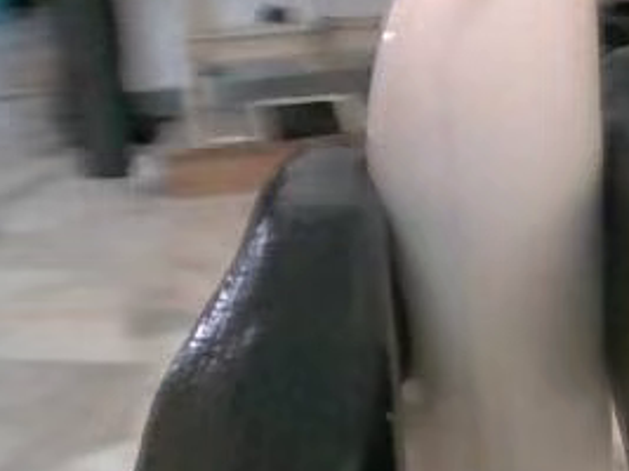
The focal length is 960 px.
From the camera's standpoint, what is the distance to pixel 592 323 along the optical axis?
0.276 feet

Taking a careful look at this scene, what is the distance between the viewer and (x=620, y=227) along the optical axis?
0.076 meters

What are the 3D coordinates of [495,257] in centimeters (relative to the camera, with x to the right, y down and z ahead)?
(1.5, 0.2, 7.9)

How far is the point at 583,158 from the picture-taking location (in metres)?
0.077

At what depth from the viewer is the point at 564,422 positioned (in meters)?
0.090

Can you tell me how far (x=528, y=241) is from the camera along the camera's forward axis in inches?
3.09

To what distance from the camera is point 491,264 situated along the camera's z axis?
0.080 meters

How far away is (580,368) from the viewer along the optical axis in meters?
0.087

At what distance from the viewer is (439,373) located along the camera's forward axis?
0.088 m

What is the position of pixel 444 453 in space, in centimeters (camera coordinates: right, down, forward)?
(1.3, 2.1, 9.3)

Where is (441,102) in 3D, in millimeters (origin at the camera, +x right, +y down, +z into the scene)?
(10, -11, 75)

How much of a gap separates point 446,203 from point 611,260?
0.015m

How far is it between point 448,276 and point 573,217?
0.46 inches

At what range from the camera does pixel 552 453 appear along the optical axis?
9.1 centimetres

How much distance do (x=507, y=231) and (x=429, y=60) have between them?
1.6 cm
